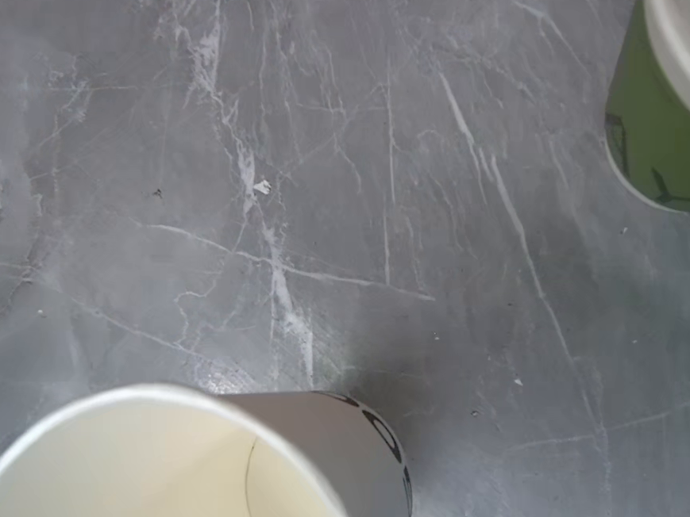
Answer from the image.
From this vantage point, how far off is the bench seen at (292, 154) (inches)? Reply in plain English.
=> The depth of the bench seen at (292, 154) is 9.7 inches.
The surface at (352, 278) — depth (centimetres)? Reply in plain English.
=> The camera is separated from the surface at (352, 278) by 23.2 centimetres.
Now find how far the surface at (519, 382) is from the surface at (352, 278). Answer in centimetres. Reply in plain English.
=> As the crow flies, the surface at (352, 278) to the surface at (519, 382) is 8.0 centimetres.
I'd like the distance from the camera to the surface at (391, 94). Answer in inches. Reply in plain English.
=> The surface at (391, 94) sits 9.3 inches from the camera.
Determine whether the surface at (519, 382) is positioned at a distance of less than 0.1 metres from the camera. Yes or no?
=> no
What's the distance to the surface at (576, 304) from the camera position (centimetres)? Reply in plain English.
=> Seen from the camera, the surface at (576, 304) lies at a depth of 20.6 centimetres.
